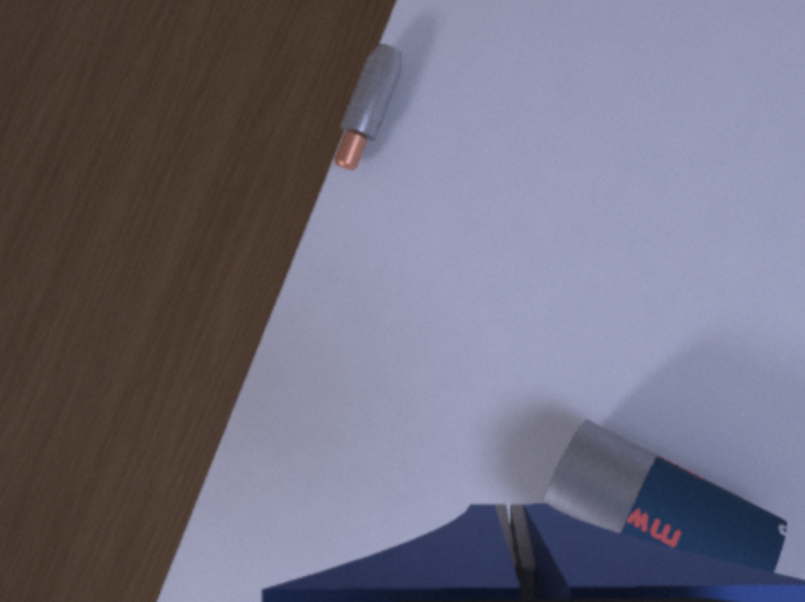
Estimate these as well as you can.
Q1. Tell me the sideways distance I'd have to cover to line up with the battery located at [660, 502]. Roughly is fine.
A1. Right by 2 inches.

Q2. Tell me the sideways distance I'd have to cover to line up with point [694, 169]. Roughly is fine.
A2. Right by 3 inches.

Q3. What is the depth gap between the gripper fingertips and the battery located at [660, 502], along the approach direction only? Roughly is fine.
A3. 2 inches.

